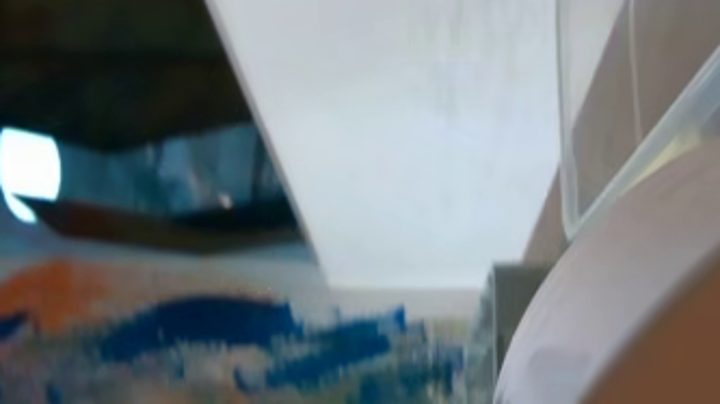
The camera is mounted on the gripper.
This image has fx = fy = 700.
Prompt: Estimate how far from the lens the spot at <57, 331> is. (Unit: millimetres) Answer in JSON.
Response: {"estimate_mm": 1396}

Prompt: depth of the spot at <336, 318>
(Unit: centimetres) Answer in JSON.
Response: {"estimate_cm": 134.7}

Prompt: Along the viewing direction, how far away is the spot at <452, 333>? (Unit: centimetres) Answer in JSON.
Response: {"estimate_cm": 130.9}

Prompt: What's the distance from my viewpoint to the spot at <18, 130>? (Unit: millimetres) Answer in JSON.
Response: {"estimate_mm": 1416}

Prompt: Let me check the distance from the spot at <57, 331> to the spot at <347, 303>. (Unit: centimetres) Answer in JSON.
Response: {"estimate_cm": 53.9}

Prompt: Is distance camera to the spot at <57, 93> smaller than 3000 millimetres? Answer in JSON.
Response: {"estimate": true}

